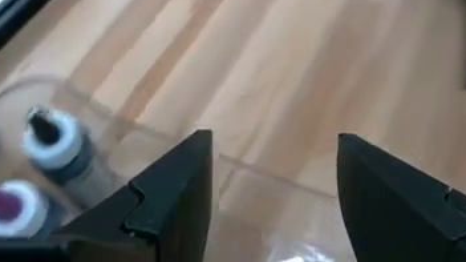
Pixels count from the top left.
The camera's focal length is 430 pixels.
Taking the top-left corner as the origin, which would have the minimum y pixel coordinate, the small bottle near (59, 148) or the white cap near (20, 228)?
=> the small bottle
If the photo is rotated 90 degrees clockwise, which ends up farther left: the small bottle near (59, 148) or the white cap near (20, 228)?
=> the white cap
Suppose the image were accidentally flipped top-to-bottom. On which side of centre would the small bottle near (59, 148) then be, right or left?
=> left
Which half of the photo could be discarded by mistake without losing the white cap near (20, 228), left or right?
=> right
